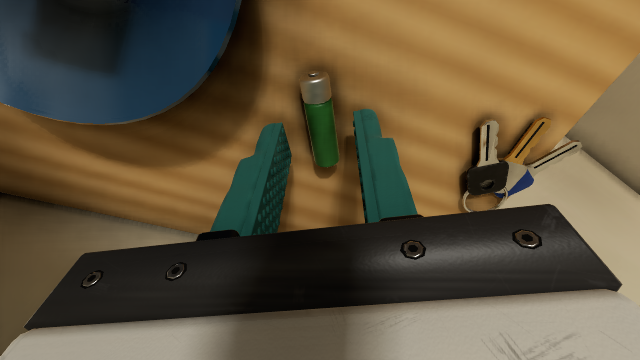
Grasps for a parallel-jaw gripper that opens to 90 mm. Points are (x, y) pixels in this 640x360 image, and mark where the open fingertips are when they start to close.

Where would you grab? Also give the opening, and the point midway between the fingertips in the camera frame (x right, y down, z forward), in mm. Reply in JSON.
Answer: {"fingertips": [[288, 121], [356, 112]], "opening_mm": 37, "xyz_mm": [1, -33, 160]}

